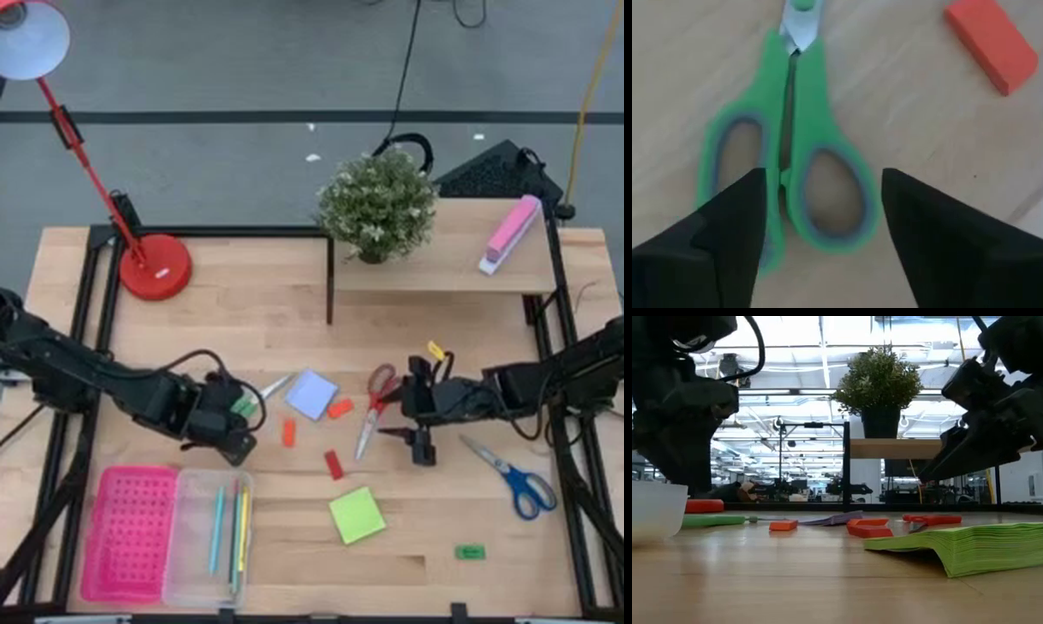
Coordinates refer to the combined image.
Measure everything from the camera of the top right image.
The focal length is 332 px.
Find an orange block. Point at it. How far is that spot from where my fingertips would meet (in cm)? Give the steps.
Where the fingertips would meet: pixel (826, 185), depth ≈ 11.0 cm
Orange block: pixel (990, 39), depth ≈ 14.6 cm
Forward = object depth − fingertip depth = 14.6 − 11.0 = 3.6 cm
Right of the fingertips ≈ 7.6 cm
Down from the fingertips ≈ -5.8 cm
Straight-line distance = √(forward² + right² + down²) = √(3.6² + 7.6² + (-5.8)²) = 10.2 cm
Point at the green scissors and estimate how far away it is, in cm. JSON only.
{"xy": [811, 116], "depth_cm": 13.4}
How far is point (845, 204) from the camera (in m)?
0.14
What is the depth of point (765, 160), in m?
0.13
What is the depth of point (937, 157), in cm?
15.0
